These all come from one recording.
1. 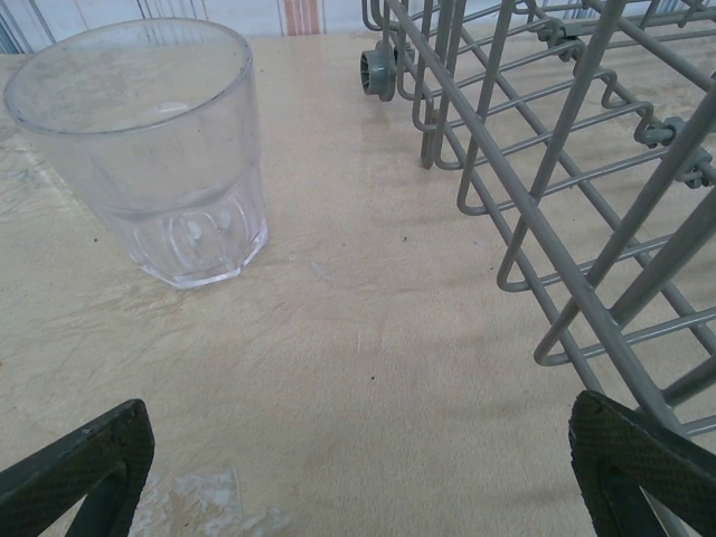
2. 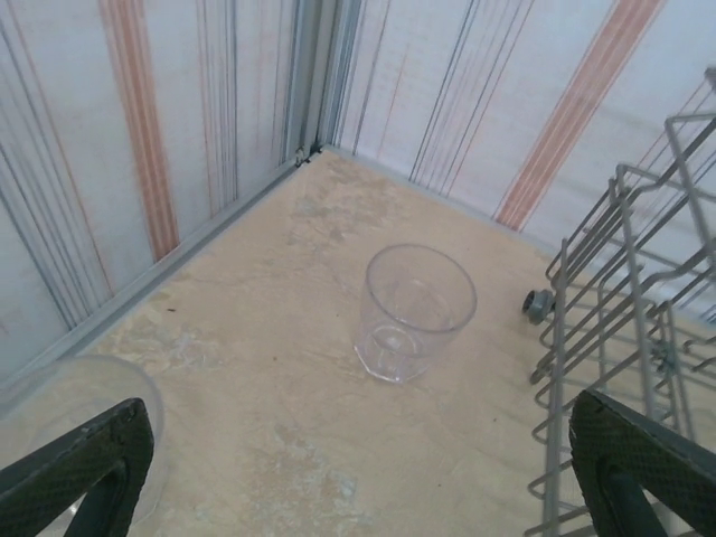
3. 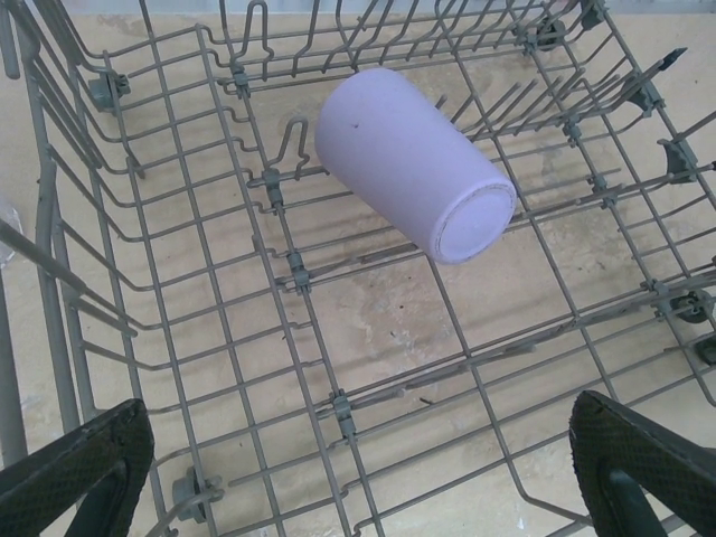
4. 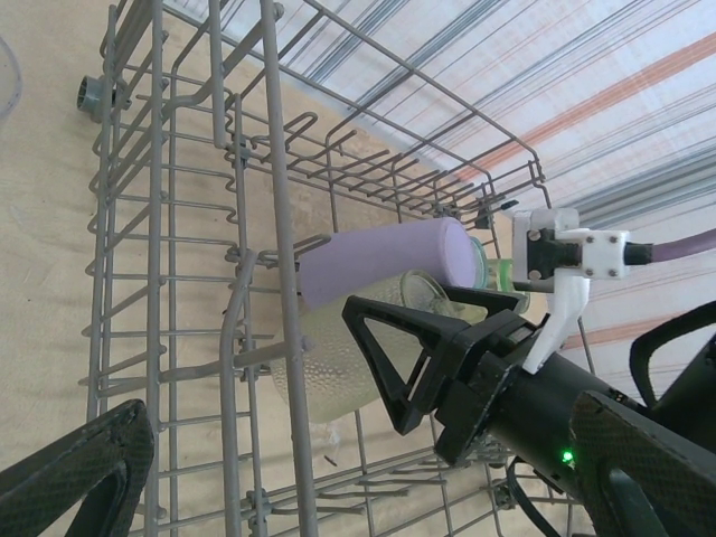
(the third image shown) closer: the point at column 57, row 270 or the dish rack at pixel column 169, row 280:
The point at column 57, row 270.
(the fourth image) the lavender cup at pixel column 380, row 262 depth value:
33 centimeters.
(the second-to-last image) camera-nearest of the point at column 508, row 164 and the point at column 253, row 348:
The point at column 253, row 348.
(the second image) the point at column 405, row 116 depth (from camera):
54 centimeters.
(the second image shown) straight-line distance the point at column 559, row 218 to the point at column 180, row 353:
45 centimeters.
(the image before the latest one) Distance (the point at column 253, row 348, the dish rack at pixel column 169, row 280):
8 centimeters.
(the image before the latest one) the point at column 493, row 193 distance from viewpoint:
24 centimeters.
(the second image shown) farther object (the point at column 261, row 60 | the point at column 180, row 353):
The point at column 261, row 60.
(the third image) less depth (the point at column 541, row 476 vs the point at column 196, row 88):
The point at column 541, row 476.
